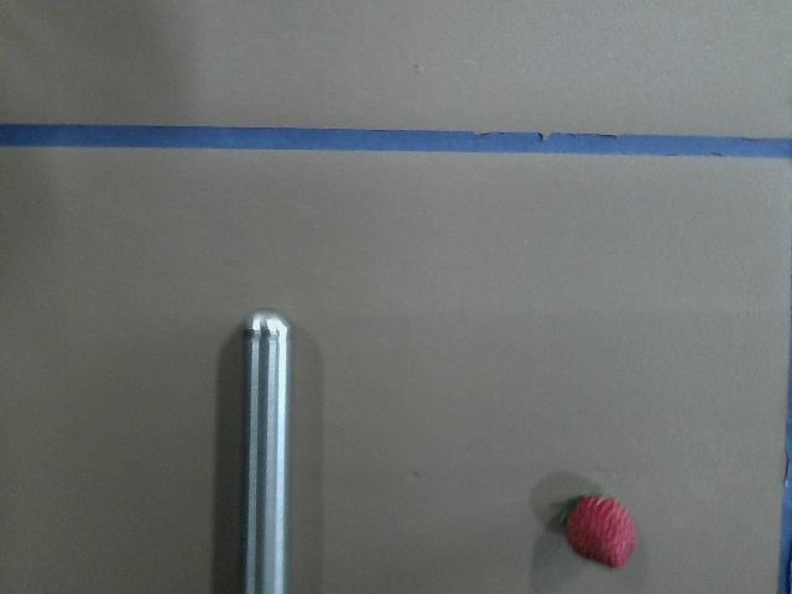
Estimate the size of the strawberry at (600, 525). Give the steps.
True span ≈ 2.9 cm
Edge pixels: (588, 559), (610, 498)
Span in pixels = √((610 - 588)² + (559 - 498)²) = 65 px
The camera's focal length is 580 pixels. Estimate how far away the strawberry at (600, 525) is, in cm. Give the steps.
Depth = focal length × true span / span in pixels = 580 × 2.9 / 65 = 25.9 cm
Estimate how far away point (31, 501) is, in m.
0.26
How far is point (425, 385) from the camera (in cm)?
27.3
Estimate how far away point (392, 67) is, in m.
0.27
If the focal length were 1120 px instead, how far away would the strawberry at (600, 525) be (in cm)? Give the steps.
Depth = focal length × true span / span in pixels = 1120 × 2.9 / 65 = 50.0 cm
